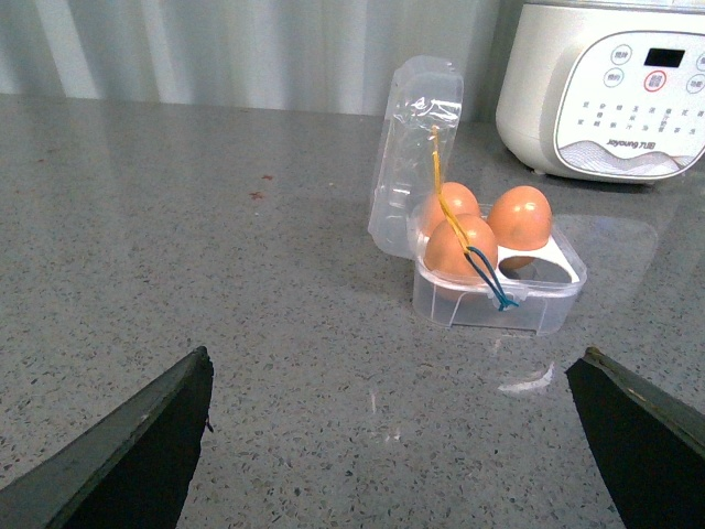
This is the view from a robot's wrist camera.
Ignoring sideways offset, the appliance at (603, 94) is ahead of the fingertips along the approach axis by 14.2 in.
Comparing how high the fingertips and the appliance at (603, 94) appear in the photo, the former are lower.
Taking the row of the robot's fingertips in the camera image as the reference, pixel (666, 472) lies below it.
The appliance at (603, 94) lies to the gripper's right.
